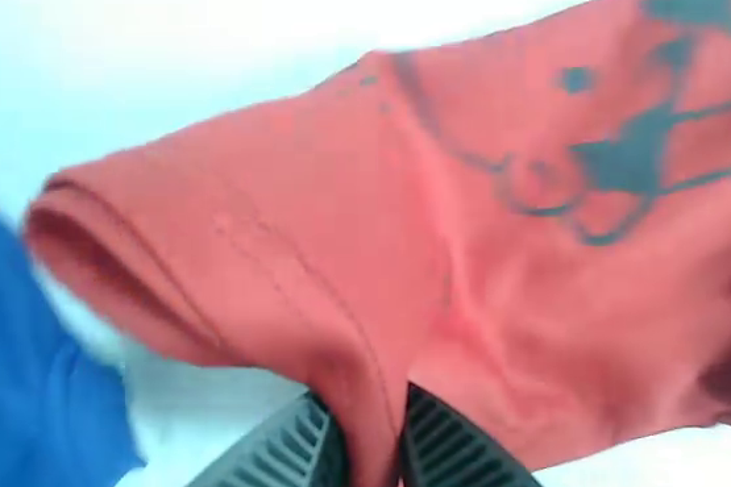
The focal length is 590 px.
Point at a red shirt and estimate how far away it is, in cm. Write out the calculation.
Location: (505, 250)
Endpoints: (404, 53), (560, 462)
Size in pixels = sqrt((560 - 404)^2 + (462 - 53)^2) = 438 px
Real size: about 13.2 cm
Distance from the camera = focal length * real size / size in pixels = 590 * 13.2 / 438 = 17.8 cm
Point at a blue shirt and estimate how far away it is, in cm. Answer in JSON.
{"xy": [32, 411], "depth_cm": 18.4}
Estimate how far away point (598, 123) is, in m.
0.165
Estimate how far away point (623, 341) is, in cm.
17.5
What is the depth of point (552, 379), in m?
0.180
